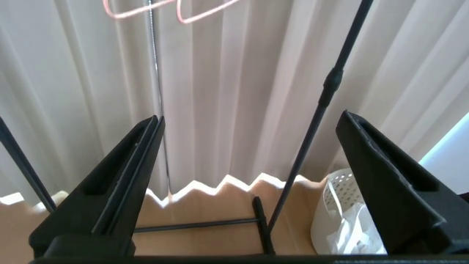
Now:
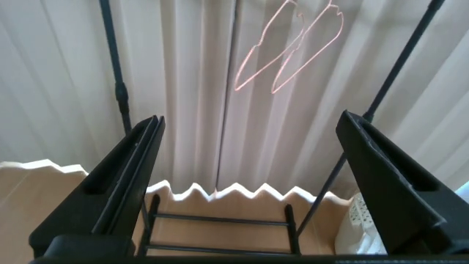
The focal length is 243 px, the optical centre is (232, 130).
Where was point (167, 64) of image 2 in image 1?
[66, 34]
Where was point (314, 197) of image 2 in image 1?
[283, 183]
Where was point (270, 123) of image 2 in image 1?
[220, 104]
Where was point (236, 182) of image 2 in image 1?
[193, 180]
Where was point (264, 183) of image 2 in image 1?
[227, 175]
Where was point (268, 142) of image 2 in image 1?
[222, 128]
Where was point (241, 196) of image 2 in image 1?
[201, 194]
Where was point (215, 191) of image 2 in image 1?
[169, 194]
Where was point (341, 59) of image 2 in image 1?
[295, 11]
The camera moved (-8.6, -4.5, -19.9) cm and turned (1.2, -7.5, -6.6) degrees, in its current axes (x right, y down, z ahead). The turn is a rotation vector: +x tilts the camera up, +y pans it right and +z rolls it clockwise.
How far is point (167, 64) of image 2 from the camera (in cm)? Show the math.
Match in image 1: (66, 34)
Lens distortion: small
Without the rotation = (66, 34) rotated by (-1.2, 7.5, 6.6) degrees = (121, 31)
Disparity in x = 121 − 167 = -46 px
Pixels from centre = 121 − 232 = -111 px
Depth = (focal length × move right − pixels from centre × move ahead) / disparity = (243 × (-8.6) − (-111) × (-19.9)) / (-46) = (-2089.8 − 2208.9) / (-46) = -4298.7 / (-46) = 93.5 cm
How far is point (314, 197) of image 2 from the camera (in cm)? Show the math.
Match in image 1: (283, 183)
Lens distortion: small
Without the rotation = (283, 183) rotated by (-1.2, 7.5, 6.6) degrees = (311, 198)
Disparity in x = 311 − 314 = -3 px, too small to triangulate
Depth by eye ≈ 148.1 cm
